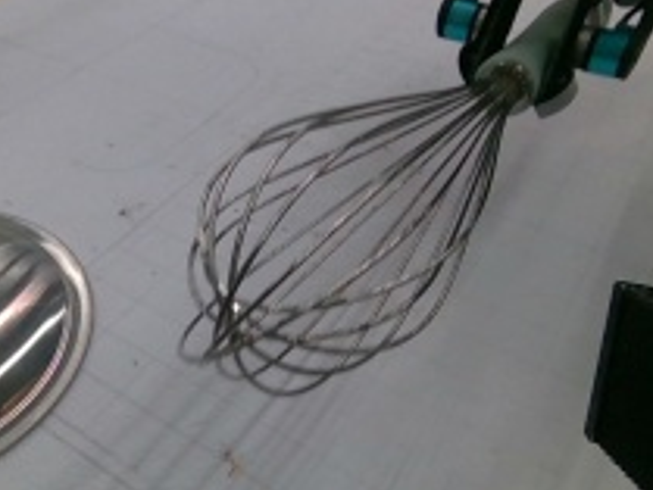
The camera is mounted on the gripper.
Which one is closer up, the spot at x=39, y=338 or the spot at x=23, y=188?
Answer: The spot at x=39, y=338.
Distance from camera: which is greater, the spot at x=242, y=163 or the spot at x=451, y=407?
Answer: The spot at x=242, y=163.
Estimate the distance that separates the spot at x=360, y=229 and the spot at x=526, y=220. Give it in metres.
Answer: Around 0.077 m.
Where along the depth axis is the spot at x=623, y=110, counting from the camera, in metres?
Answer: Around 0.418 m.
